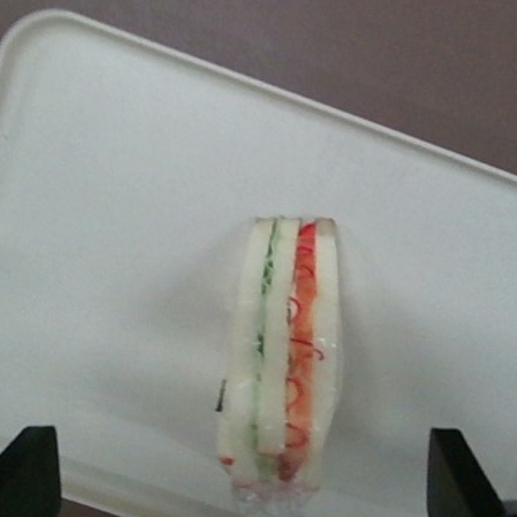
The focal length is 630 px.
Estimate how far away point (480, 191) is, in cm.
36.0
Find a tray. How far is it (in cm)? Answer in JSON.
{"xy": [97, 246], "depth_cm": 36.1}
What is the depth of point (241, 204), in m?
0.359
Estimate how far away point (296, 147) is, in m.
0.356
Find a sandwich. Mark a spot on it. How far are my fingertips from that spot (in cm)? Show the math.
Where the fingertips would meet: pixel (248, 437), depth ≈ 16.3 cm
Sandwich: pixel (283, 353), depth ≈ 31.5 cm
Ahead = object depth - fingertip depth = 31.5 - 16.3 = 15.2 cm
Right of the fingertips ≈ 0.6 cm
Down from the fingertips ≈ 0.6 cm
Distance = sqrt(ahead^2 + right^2 + down^2) = sqrt(15.2^2 + 0.6^2 + 0.6^2) = 15.2 cm
